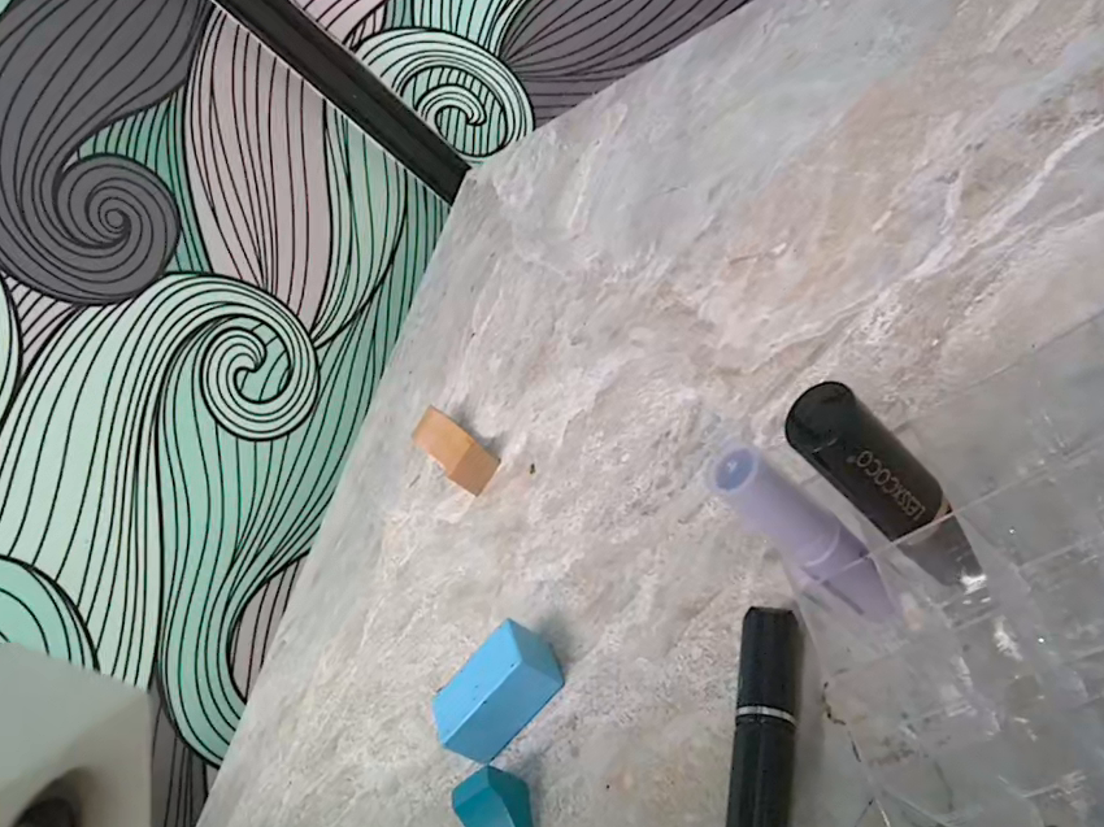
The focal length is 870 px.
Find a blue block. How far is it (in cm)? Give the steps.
Pixel: (507, 684)
Endpoints: (447, 747), (544, 641)
Size in the image = √((544 - 447)² + (747 - 641)²) = 144 px
Actual size ≈ 6.2 cm
Depth = focal length × actual size / size in the image = 870 × 6.2 / 144 = 37.5 cm
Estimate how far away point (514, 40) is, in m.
0.682
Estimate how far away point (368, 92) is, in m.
0.747
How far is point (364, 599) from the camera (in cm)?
54.0
